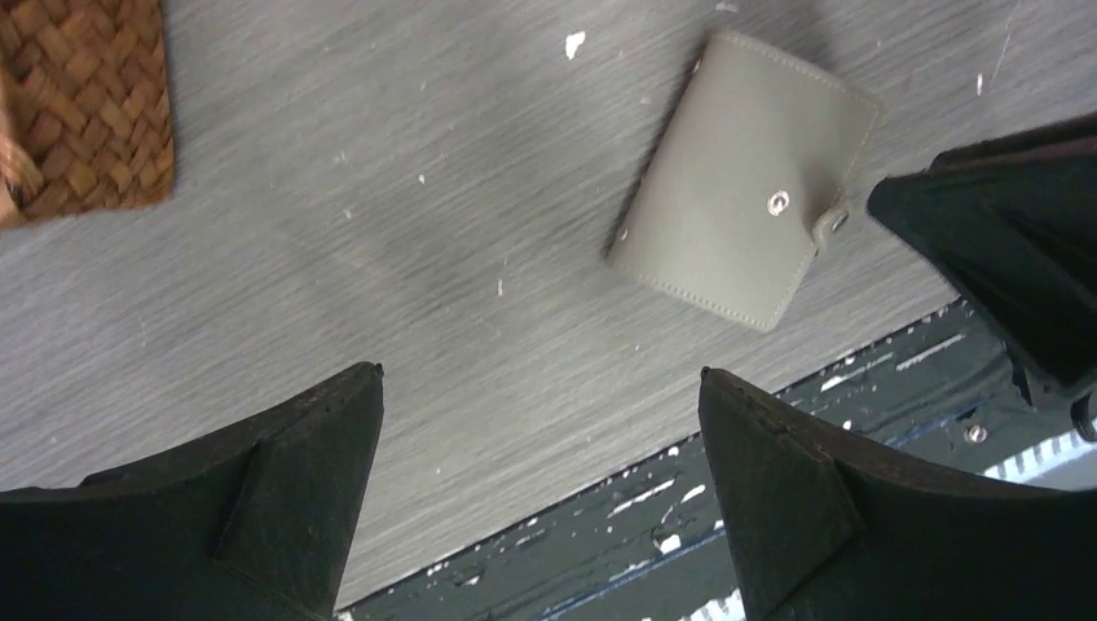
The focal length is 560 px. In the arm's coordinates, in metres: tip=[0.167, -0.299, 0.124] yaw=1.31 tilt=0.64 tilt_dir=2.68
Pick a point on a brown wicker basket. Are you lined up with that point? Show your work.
Brown wicker basket: pixel (86, 117)
Where the gripper would land if it went straight down: (508, 295)
Offset right in the image ≈ -0.131 m
Offset up in the image ≈ 0.071 m
Image right, in the arm's axes = (cos(yaw), sin(yaw)) = (cos(1.31), sin(1.31)) = (0.258, 0.966)
Image up, in the arm's axes = (-sin(yaw), cos(yaw)) = (-0.966, 0.258)
Move = offset right · image right + offset up · image up = -0.131 · (0.258, 0.966) + 0.071 · (-0.966, 0.258) = (-0.102, -0.108) m
New position = tip + move = (0.167, -0.299) + (-0.102, -0.108) = (0.065, -0.407) m
Length of the move = √((-0.102)² + (-0.108)²) = 0.149 m
Lined up (within 0.02 m)? 0.149 ≥ 0.02, so no
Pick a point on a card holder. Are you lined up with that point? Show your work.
Card holder: pixel (736, 212)
Where the gripper would land if it went straight down: (508, 295)
Offset right in the image ≈ 0.091 m
Offset up in the image ≈ 0.038 m
Image right, in the arm's axes = (cos(yaw), sin(yaw)) = (cos(1.31), sin(1.31)) = (0.258, 0.966)
Image up, in the arm's axes = (-sin(yaw), cos(yaw)) = (-0.966, 0.258)
Move = offset right · image right + offset up · image up = 0.091 · (0.258, 0.966) + 0.038 · (-0.966, 0.258) = (-0.013, 0.098) m
New position = tip + move = (0.167, -0.299) + (-0.013, 0.098) = (0.154, -0.201) m
Length of the move = √((-0.013)² + 0.098²) = 0.099 m
Lined up (within 0.02 m)? 0.099 ≥ 0.02, so no
